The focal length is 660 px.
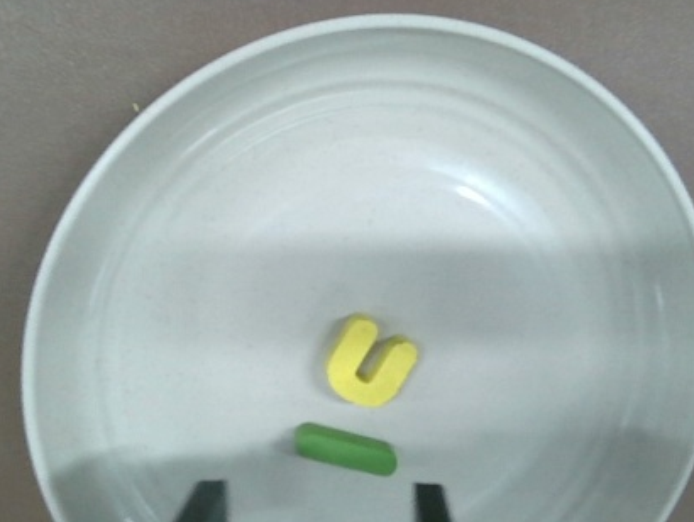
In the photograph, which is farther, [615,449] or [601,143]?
[615,449]

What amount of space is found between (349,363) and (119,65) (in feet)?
0.347

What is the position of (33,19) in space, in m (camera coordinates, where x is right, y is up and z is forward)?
(-0.084, 0.065, 0.179)

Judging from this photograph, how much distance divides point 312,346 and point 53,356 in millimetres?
71

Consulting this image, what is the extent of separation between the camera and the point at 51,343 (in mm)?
171

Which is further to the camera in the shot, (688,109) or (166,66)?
(688,109)

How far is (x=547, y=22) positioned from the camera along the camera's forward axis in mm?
199

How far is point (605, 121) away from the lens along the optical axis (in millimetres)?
181

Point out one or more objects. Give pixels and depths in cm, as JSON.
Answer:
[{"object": "plate", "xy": [532, 178], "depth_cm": 19.6}]

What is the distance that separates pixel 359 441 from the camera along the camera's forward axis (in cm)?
20.2

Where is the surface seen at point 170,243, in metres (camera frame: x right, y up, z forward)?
(-0.049, 0.005, 0.185)

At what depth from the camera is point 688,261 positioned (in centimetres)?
19.1

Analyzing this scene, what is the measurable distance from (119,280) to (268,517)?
3.43 inches

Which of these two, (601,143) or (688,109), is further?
(688,109)

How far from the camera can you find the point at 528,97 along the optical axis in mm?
184

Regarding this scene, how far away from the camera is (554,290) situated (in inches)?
8.06

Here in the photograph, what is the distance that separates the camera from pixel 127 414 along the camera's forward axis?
19.0 centimetres

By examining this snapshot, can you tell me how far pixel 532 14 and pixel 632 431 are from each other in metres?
0.135
